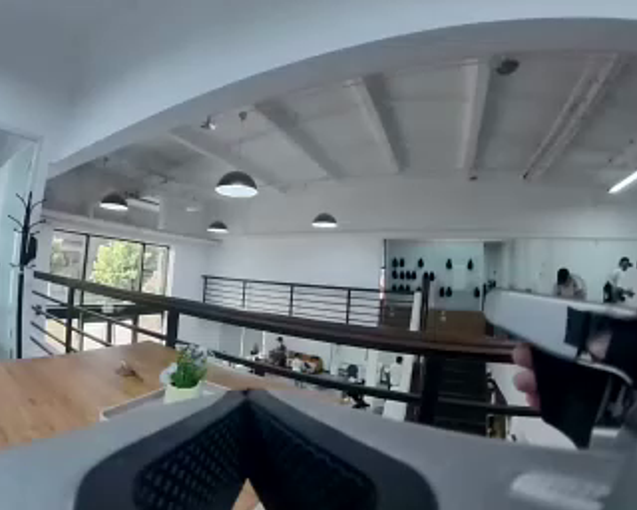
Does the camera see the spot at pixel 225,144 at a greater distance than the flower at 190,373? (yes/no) yes
